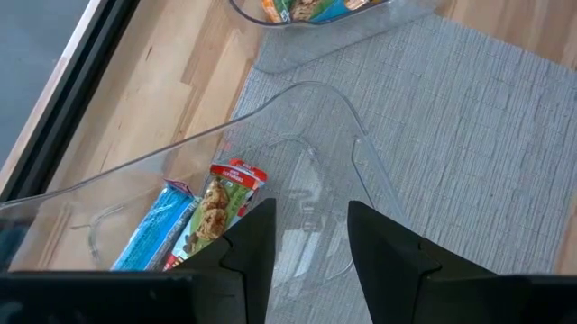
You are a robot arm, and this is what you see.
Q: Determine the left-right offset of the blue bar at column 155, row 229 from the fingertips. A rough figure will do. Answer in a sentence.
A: That's 12 centimeters to the left.
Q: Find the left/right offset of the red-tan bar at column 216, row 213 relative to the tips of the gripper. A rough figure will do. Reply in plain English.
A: For the red-tan bar at column 216, row 213: 7 centimeters to the left.
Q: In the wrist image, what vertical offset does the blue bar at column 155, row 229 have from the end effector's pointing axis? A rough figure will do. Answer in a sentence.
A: Go 8 centimeters down.
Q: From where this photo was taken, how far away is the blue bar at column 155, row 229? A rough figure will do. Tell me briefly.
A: Depth: 24 centimeters.
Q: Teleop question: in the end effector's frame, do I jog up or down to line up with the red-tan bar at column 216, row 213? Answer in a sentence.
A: To aim directly at the red-tan bar at column 216, row 213, the end effector must shift, in its own frame, down.
